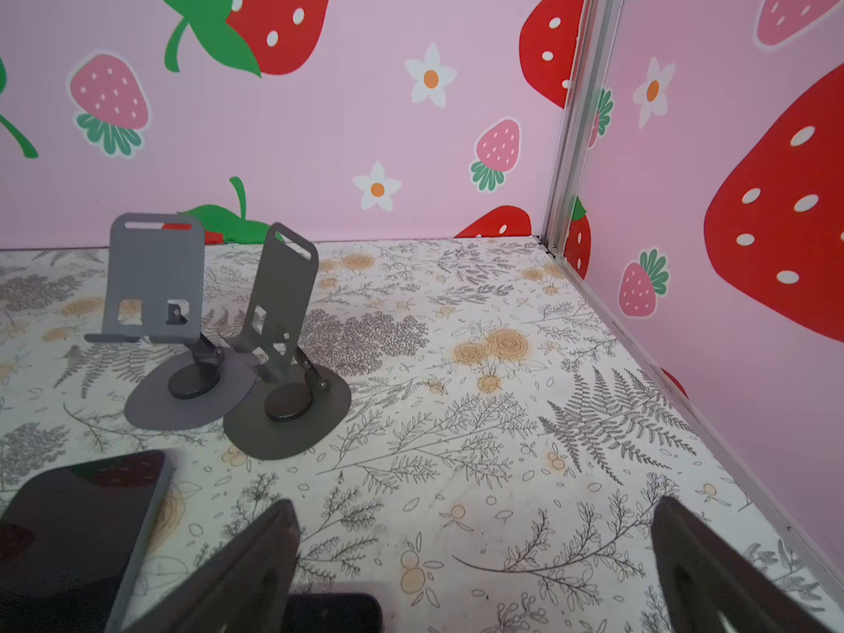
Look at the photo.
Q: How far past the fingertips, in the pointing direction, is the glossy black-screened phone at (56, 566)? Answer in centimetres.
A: 5.0cm.
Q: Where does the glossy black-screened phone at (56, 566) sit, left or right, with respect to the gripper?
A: Left.
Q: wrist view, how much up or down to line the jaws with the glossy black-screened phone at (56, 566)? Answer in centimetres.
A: Down 10.1cm.
